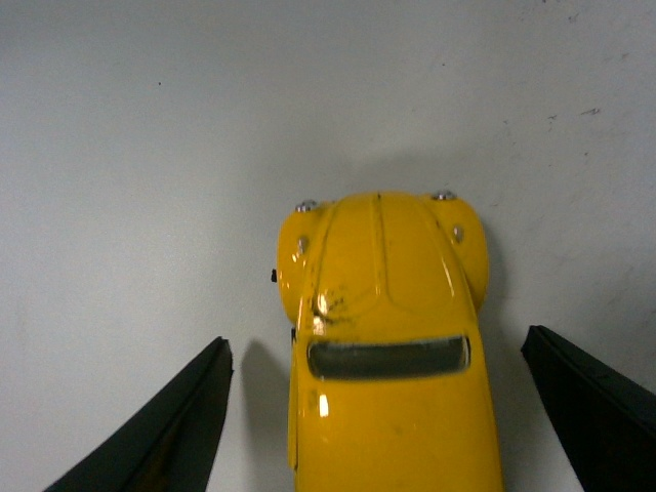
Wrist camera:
Is the fingertip distance to the beetle shorter than 0.01m? no
